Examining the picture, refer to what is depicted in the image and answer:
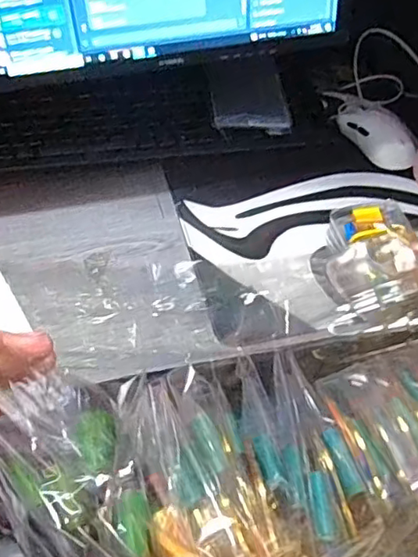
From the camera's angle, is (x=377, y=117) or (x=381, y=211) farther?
(x=377, y=117)

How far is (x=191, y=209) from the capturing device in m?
0.655

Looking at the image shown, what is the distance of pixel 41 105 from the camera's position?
70.1 cm

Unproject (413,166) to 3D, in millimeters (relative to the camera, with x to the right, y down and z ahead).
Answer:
(238, -132, 686)

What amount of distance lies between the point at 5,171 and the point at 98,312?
0.792 feet

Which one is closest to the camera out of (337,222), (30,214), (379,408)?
(379,408)

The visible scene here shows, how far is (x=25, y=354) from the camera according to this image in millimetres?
195

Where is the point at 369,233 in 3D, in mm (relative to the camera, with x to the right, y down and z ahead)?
(149, -42, 544)

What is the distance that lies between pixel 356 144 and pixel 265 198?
13.6 cm

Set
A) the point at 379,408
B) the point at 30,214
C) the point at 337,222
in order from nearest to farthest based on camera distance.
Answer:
the point at 379,408, the point at 337,222, the point at 30,214

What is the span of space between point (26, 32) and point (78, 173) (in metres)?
0.165

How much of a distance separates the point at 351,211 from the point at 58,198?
334 mm

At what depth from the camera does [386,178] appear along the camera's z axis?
0.690 m

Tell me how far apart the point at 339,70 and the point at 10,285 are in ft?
1.751

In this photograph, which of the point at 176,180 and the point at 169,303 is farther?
the point at 176,180

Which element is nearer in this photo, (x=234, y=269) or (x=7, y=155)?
(x=234, y=269)

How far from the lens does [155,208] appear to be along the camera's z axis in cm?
65.7

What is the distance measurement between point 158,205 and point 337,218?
0.207 meters

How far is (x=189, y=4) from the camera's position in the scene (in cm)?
67.3

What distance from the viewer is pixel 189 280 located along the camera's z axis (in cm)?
58.3

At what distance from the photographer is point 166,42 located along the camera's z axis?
27.22 inches

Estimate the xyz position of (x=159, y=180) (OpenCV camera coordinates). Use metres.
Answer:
(-0.059, -0.117, 0.690)

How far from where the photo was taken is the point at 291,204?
65.5 centimetres
